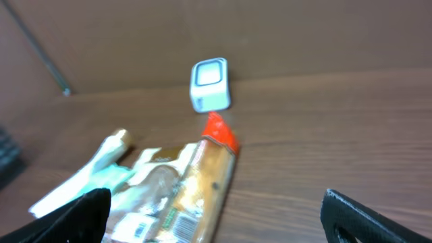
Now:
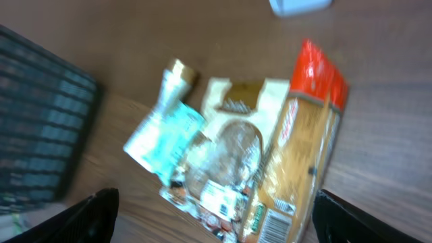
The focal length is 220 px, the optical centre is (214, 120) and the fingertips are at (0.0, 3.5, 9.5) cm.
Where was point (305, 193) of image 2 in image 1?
[209, 201]
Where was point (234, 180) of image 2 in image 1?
[152, 208]
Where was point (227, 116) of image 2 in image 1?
[154, 164]
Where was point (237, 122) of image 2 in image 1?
[161, 166]
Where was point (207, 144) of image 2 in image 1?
[131, 188]
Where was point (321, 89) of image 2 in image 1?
[221, 136]
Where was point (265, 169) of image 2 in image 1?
[180, 184]
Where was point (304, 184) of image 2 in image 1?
[209, 194]
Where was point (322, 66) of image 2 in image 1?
[221, 124]
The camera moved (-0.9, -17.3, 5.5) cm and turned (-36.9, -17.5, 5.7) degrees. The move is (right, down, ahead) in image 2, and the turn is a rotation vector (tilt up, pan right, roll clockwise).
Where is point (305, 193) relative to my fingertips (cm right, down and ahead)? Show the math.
Same point in image 1: (209, 201)
Lens distortion: small
Without the rotation = (209, 201) rotated by (36.9, 17.5, -5.7) degrees = (281, 50)
Disparity in y = 50 - 193 = -143 px
Pixels from centre = 50 - 120 = -70 px
Depth = (focal length * move down - pixels from centre * move ahead) / disparity = (220 * (-17.3) - (-70) * 5.5) / (-143) = (-3806 - (-385)) / (-143) = -3421 / (-143) = 23.9 cm
Right of the camera = (x - centre x) * depth / focal length = (305 - 214) * 23.9 / 220 = 9.9 cm
Down from the camera = (y - centre y) * depth / focal length = (193 - 120) * 23.9 / 220 = 7.9 cm
Offset = (right, down, depth) - fingertips = (9.9, 7.9, 23.9) - (0.0, 3.5, 9.5) = (9.9, 4.4, 14.4) cm
If I closed now, would that point be between the fingertips? no
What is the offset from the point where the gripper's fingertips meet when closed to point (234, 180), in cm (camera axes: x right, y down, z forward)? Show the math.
Same point in image 1: (152, 208)
Lens distortion: small
Without the rotation = (152, 208) rotated by (36.9, 17.5, -5.7) degrees = (225, 61)
Disparity in y = 61 - 180 = -119 px
Pixels from centre = 61 - 120 = -59 px
Depth = (focal length * move down - pixels from centre * move ahead) / disparity = (220 * (-17.3) - (-59) * 5.5) / (-119) = (-3806 - (-324.5)) / (-119) = -3481.5 / (-119) = 29.3 cm
Right of the camera = (x - centre x) * depth / focal length = (234 - 214) * 29.3 / 220 = 2.7 cm
Down from the camera = (y - centre y) * depth / focal length = (180 - 120) * 29.3 / 220 = 8.0 cm
Offset = (right, down, depth) - fingertips = (2.7, 8.0, 29.3) - (0.0, 3.5, 9.5) = (2.7, 4.5, 19.8) cm
If I closed now, would that point be between the fingertips? no
